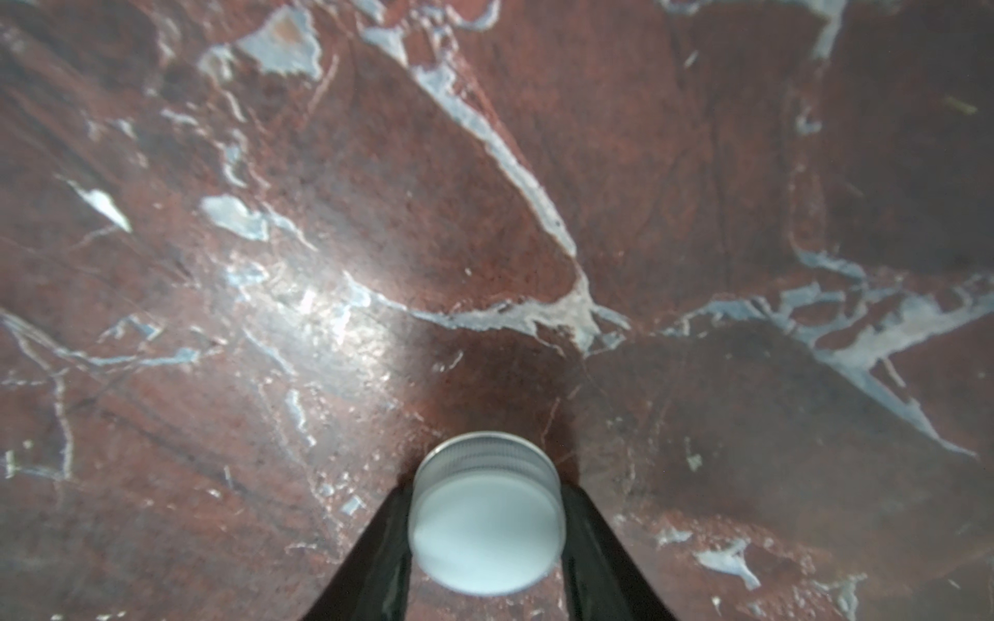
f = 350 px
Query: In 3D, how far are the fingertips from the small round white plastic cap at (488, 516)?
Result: About 0.015 m from the small round white plastic cap at (488, 516).
